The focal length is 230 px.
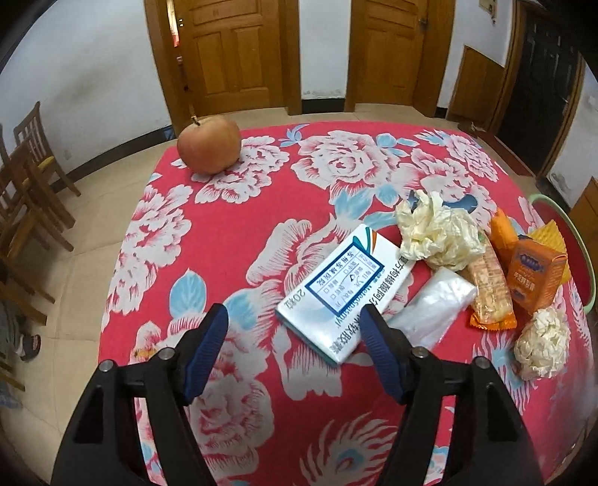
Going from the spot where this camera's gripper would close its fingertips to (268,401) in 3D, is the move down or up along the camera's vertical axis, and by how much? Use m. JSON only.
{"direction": "down", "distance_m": 0.055}

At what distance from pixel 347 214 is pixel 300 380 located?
5.44 inches

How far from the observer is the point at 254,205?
0.205 metres

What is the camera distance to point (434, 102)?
156.6cm

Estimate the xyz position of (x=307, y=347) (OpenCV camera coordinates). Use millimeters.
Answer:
(6, 61, 132)

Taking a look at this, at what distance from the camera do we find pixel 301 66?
4.070 ft

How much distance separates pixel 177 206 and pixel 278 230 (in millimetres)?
113

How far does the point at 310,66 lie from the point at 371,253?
1686 mm

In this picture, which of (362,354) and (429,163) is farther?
(429,163)

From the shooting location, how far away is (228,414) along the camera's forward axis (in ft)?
0.348

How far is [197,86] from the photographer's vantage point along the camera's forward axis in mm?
1420

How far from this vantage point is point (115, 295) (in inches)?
5.91

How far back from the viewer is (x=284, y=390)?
0.116 meters

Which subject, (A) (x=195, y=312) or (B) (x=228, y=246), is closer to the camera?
(A) (x=195, y=312)

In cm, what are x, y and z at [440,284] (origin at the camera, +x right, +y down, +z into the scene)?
(9.1, 2.3, 12.3)

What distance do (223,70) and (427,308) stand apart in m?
1.988

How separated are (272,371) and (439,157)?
12.72 inches

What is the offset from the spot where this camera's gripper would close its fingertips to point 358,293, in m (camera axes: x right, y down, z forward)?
(0.037, -0.008, 0.001)

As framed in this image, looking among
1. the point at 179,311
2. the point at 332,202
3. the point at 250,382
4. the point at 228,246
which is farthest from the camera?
the point at 332,202

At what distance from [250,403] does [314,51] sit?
1779 mm

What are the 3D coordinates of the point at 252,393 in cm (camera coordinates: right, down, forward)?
(-2.6, 8.6, 11.5)

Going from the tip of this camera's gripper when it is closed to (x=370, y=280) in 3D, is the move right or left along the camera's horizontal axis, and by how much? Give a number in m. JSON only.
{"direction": "right", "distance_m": 0.046}

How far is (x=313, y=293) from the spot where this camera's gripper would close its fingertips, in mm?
13

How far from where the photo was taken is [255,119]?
4.987ft

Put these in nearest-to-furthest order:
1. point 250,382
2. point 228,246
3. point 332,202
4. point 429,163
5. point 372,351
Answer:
point 372,351
point 250,382
point 228,246
point 332,202
point 429,163

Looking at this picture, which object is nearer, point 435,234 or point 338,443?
point 338,443

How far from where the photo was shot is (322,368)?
4.88 inches
